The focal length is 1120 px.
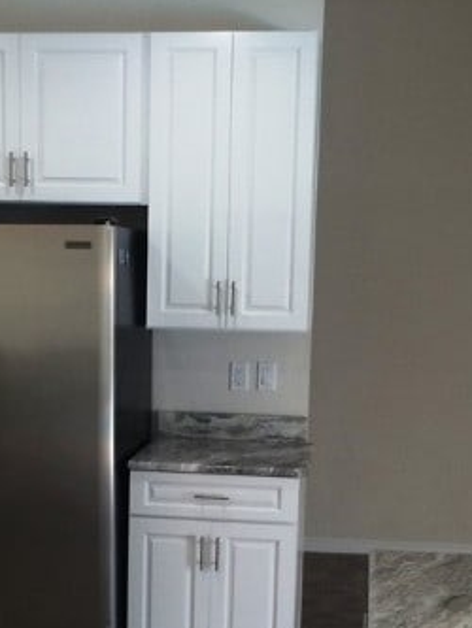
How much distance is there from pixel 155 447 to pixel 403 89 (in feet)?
9.28

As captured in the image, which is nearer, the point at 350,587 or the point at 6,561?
the point at 6,561

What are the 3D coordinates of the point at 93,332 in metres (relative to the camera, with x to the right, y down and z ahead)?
(-0.48, 0.06, 3.76)

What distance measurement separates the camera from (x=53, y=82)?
13.8 feet

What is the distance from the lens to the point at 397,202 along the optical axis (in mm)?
6190

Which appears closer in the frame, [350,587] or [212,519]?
[212,519]

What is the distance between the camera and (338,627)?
197 inches

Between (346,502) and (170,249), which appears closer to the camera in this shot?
(170,249)

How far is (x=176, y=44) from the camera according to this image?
4150mm

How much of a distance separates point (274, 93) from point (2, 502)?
175 centimetres

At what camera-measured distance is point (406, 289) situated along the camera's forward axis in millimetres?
6188

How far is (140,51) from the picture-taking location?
13.7ft

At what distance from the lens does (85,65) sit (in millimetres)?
4181

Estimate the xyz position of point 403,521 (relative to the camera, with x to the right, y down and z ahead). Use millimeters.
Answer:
(939, 1165, 6236)

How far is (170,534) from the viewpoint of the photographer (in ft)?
13.0

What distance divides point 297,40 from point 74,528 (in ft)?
6.22

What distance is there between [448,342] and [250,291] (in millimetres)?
2323

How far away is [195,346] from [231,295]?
40 centimetres

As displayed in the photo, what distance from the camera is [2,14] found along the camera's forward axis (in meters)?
4.46

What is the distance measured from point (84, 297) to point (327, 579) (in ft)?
8.69

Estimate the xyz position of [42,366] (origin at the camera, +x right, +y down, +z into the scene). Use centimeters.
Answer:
(-66, 18, 378)
